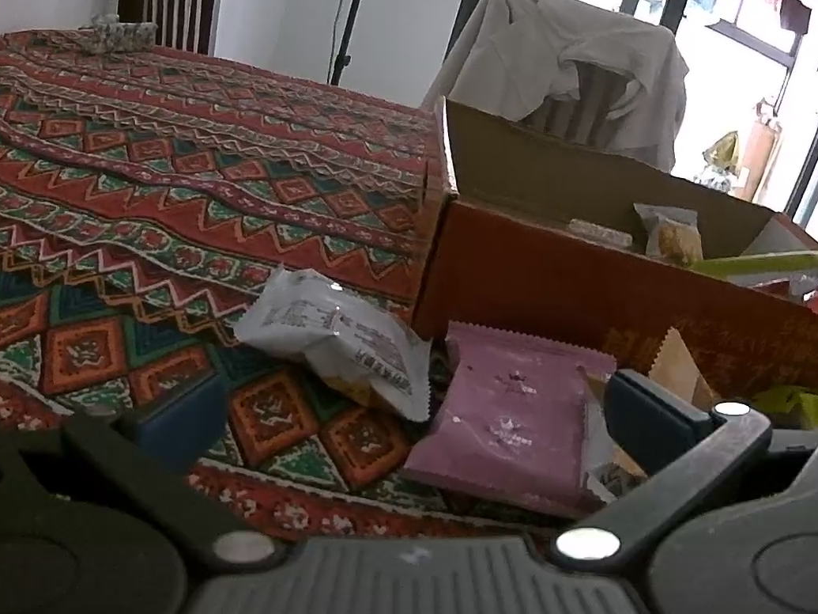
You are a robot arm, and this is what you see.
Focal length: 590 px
Along its longest axis, the cracker packet at [306, 318] measures 2.8 in.
From the camera's viewpoint, the farther of the cardboard box and the cracker packet at [306, 318] is the cardboard box.
The image puts the green packet at [816, 411] at a depth of 9.0 in.
